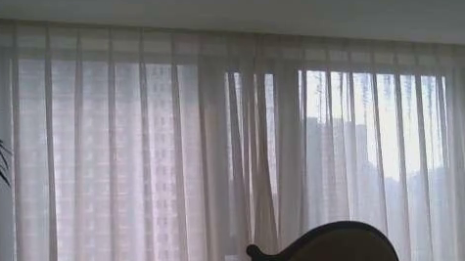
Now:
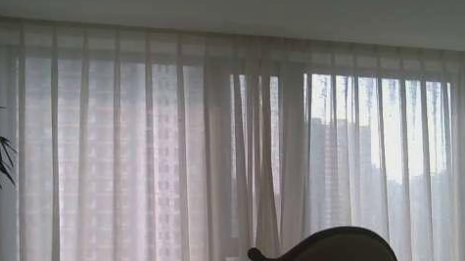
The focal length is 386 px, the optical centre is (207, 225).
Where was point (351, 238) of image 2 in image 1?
[350, 232]
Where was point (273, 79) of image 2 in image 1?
[268, 76]
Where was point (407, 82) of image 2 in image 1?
[402, 76]
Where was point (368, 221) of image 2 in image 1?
[366, 216]
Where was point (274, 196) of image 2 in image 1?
[272, 194]
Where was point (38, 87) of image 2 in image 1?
[32, 91]
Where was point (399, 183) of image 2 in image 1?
[397, 177]
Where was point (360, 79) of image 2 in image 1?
[355, 75]
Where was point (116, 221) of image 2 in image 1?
[113, 221]
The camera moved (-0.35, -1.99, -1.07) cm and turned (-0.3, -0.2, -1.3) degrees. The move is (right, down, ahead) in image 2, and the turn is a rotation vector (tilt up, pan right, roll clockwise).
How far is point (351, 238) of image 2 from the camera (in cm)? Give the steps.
Match in image 1: (350, 232)
Lens distortion: small
Corrected for the turn = (350, 232) rotated by (0.3, 0.2, 1.3) degrees = (351, 233)
Parallax in y = 233 − 238 = -5 px, too small to triangulate
Depth ≈ 197.8 cm
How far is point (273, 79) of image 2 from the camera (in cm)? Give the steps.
Match in image 1: (268, 76)
Lens distortion: small
Corrected for the turn = (268, 76) rotated by (0.3, 0.2, 1.3) degrees = (273, 75)
Parallax in y = 75 − 79 = -4 px, too small to triangulate
Depth ≈ 262.1 cm
